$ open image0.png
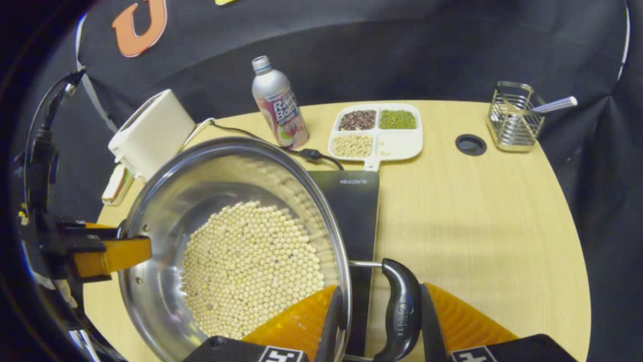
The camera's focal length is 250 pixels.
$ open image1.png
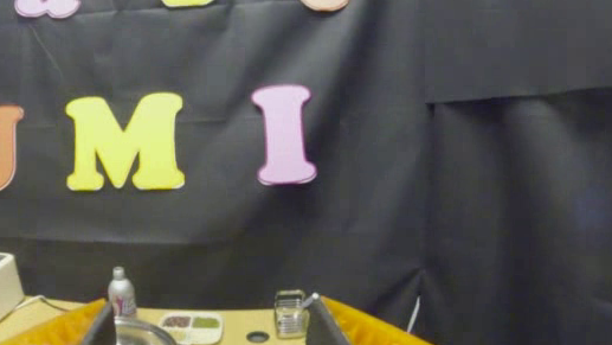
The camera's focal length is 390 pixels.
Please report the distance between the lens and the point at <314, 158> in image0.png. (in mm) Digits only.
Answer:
407
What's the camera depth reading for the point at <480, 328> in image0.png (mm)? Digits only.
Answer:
69
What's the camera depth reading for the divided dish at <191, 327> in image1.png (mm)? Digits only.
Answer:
825
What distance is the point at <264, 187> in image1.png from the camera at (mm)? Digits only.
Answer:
1081
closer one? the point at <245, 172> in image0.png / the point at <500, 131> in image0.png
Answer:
point at <245, 172> in image0.png
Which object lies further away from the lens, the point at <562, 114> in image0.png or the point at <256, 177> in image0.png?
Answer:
point at <562, 114> in image0.png
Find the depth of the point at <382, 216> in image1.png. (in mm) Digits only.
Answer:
1132
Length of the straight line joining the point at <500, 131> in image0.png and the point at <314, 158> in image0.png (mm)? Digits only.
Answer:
309
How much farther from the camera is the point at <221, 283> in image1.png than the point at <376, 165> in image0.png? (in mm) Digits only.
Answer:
708
